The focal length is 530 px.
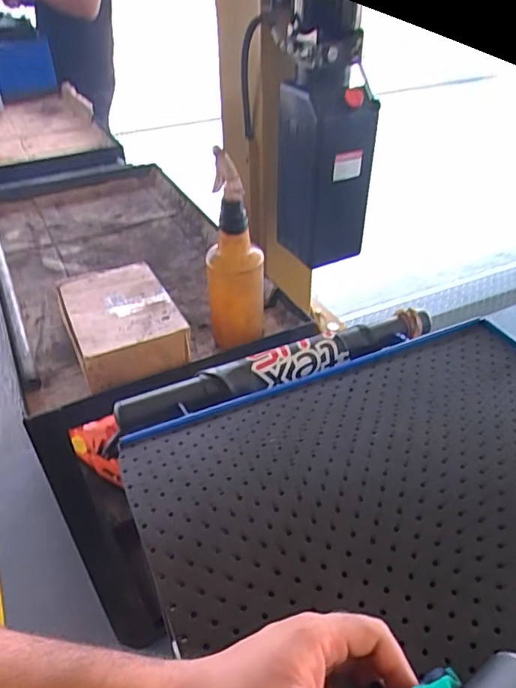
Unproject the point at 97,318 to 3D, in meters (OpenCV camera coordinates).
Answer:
(-0.245, -0.038, 0.811)

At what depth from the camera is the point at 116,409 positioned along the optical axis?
1.977ft

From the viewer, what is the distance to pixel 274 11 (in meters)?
1.16

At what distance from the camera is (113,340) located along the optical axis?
0.75 meters

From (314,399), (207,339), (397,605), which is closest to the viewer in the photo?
(397,605)

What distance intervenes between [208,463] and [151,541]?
8.7 centimetres

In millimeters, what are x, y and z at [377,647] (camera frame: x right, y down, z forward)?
(68, 174, 303)

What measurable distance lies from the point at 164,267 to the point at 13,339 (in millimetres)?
335

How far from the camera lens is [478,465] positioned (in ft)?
1.53

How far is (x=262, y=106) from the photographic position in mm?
1286

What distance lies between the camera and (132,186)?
4.587ft

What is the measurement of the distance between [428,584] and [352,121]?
1035 millimetres

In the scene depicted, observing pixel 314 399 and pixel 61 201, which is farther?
pixel 61 201

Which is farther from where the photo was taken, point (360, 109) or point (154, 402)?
point (360, 109)

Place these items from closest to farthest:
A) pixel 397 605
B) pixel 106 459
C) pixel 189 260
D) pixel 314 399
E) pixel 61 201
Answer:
1. pixel 397 605
2. pixel 314 399
3. pixel 189 260
4. pixel 61 201
5. pixel 106 459

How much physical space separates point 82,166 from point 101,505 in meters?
0.97

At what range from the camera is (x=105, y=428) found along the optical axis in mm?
1496

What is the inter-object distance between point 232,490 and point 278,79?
1080mm

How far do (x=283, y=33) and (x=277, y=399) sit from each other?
91.1 centimetres

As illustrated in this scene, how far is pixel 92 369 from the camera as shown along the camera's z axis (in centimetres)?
73.5

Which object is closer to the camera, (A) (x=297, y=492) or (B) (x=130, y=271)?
(A) (x=297, y=492)

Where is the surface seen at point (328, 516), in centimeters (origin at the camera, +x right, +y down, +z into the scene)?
(5.7, 14.0, 42.9)

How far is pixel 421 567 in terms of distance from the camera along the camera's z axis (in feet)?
1.30
